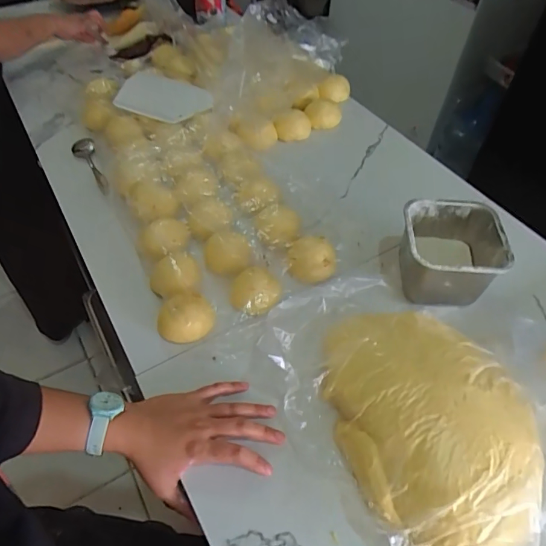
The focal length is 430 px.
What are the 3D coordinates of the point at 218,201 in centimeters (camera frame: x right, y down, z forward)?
(-8.0, -10.4, 62.6)

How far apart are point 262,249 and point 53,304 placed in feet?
3.428

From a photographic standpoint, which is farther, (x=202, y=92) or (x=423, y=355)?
(x=202, y=92)

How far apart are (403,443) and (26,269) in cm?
127.2

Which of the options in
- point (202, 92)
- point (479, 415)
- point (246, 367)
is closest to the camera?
point (479, 415)

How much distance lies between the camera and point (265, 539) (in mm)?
395

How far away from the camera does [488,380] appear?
0.434m

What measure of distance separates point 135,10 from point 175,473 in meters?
1.122

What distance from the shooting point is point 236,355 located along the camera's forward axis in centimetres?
50.0

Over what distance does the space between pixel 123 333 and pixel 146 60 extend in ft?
2.183

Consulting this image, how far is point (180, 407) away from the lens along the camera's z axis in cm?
44.4

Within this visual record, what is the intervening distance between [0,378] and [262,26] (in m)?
0.726

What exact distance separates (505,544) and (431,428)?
3.97 inches

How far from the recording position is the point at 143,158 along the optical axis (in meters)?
0.687

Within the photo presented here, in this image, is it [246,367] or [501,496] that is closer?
[501,496]

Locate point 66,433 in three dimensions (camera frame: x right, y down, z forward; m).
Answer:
(-0.194, 0.151, 0.407)

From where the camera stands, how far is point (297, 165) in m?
0.730

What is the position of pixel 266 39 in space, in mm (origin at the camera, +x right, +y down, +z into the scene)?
(-12, -435, 806)

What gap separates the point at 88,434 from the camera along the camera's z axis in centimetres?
40.8

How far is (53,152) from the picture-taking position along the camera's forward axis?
75.3 centimetres

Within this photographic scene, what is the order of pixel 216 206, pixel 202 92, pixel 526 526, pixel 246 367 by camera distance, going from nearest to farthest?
pixel 526 526 < pixel 246 367 < pixel 216 206 < pixel 202 92

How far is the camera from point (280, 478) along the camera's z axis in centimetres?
43.1

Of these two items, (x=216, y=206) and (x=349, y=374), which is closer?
(x=349, y=374)
